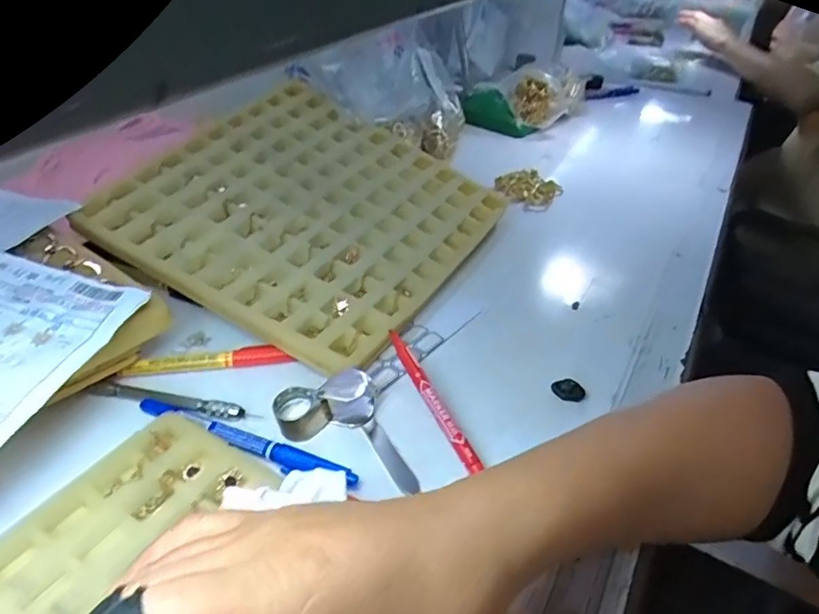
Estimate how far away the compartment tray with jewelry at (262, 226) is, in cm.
44.8
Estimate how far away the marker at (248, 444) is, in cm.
30.2
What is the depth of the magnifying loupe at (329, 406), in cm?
31.1
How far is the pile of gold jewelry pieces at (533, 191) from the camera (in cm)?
57.5
